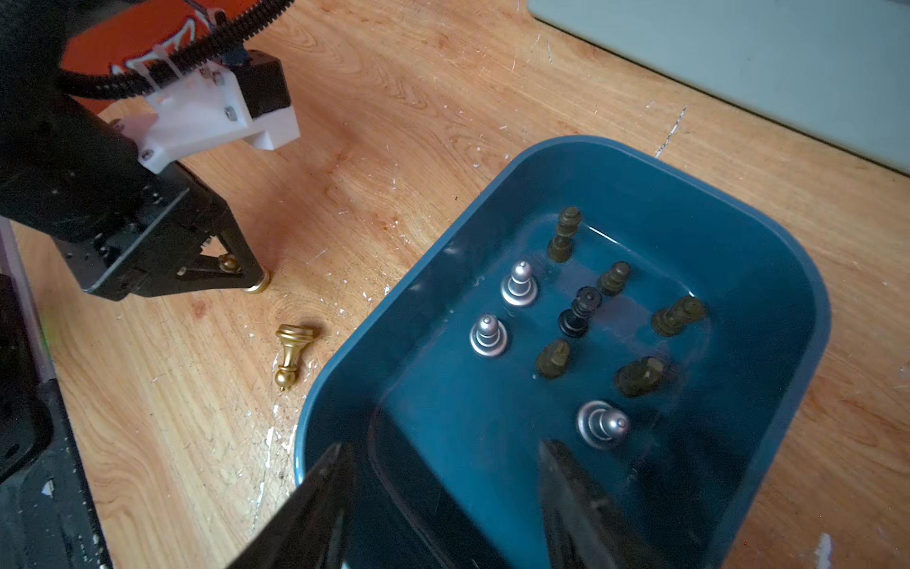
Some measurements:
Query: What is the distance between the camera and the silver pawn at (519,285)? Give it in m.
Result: 0.220m
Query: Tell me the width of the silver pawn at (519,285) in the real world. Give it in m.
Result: 0.024m
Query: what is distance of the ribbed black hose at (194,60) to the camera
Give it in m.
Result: 0.152m
